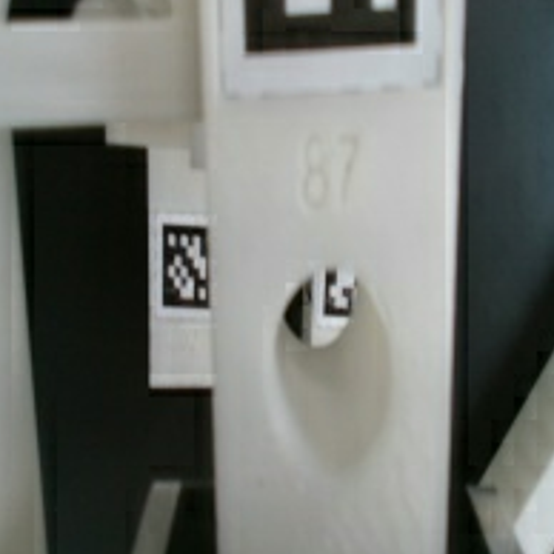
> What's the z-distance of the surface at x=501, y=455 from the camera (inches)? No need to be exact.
9 in
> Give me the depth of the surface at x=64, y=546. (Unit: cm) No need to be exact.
24 cm
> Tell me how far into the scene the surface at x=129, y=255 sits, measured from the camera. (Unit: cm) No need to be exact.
22 cm
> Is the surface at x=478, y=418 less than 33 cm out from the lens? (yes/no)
yes
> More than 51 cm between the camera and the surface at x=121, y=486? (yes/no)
no
